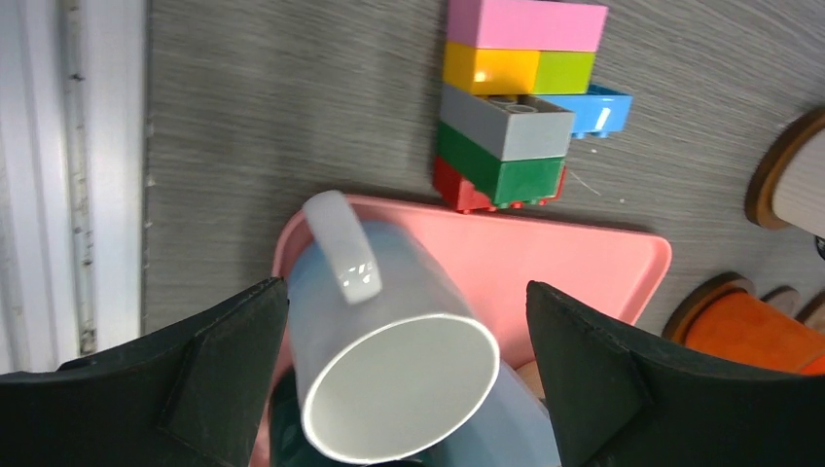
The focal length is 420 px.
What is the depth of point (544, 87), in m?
0.196
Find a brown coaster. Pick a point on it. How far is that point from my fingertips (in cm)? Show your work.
Where the fingertips would meet: pixel (405, 286), depth ≈ 14.9 cm
Brown coaster: pixel (757, 194), depth ≈ 34.4 cm
Forward = object depth - fingertip depth = 34.4 - 14.9 = 19.5 cm
Right of the fingertips ≈ 28.8 cm
Down from the fingertips ≈ -5.3 cm
Total distance = sqrt(forward^2 + right^2 + down^2) = sqrt(19.5^2 + 28.8^2 + (-5.3)^2) = 35.2 cm
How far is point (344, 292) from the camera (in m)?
0.150
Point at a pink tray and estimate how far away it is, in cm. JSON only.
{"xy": [496, 252], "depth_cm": 27.9}
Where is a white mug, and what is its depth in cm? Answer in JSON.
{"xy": [396, 350], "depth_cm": 24.1}
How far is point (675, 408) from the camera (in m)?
0.065
